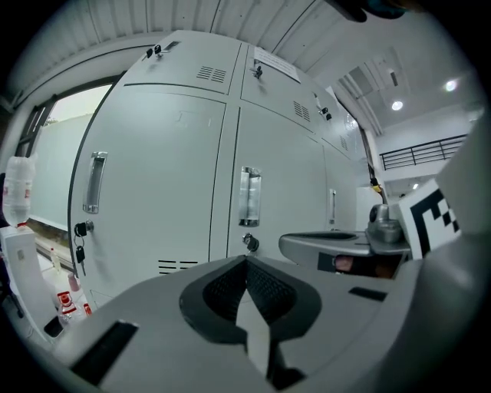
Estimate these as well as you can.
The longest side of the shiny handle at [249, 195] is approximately 11.2 cm.
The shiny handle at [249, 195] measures 4.1 cm across.
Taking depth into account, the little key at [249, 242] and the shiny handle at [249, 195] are 8.7 cm apart.
